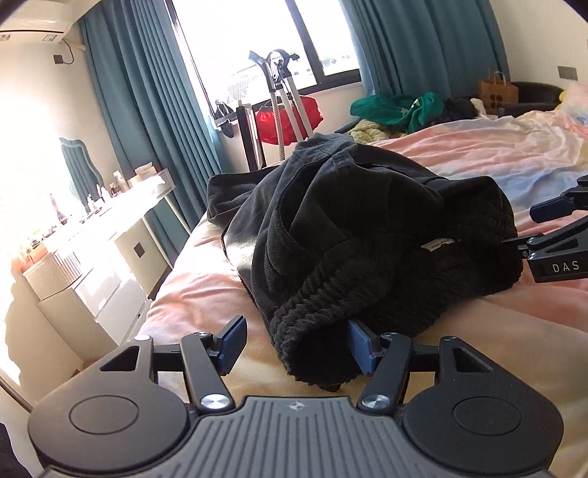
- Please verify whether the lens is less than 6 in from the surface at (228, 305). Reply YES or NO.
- NO
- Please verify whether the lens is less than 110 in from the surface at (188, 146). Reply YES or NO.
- YES
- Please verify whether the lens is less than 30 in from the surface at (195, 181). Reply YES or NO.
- NO
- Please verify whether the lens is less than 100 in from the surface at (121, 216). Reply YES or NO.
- YES
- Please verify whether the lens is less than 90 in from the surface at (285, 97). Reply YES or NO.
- YES
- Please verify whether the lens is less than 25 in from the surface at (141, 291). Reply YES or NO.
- NO
